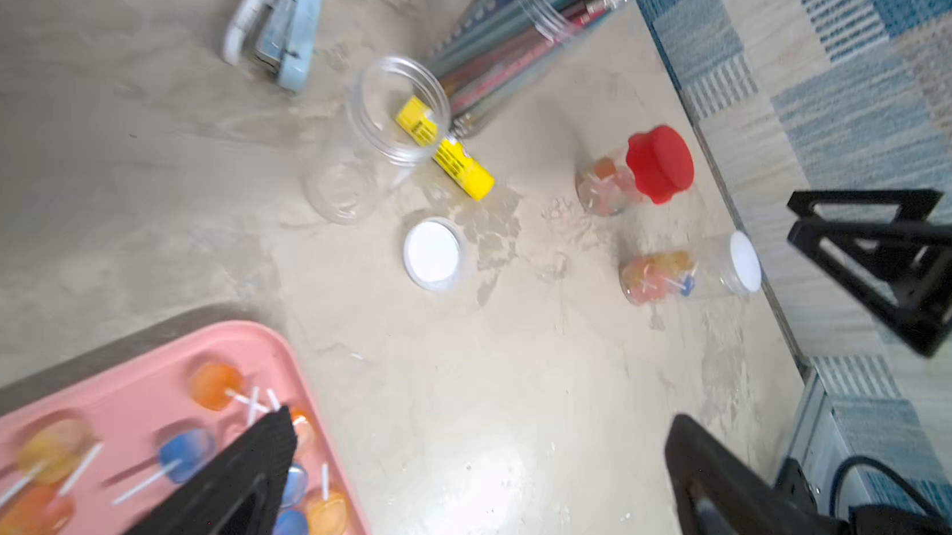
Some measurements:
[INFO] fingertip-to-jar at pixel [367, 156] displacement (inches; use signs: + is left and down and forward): [2.3, -1.0, 5.0]
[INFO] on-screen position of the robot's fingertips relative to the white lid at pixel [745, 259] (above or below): below
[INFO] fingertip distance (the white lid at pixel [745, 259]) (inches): 14.1
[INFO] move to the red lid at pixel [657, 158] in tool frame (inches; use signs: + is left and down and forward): [-6.5, 1.1, 11.0]
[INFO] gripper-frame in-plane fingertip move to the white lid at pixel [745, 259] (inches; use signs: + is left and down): [-9.6, 4.2]
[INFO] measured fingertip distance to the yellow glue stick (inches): 9.7
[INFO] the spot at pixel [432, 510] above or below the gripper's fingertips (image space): below
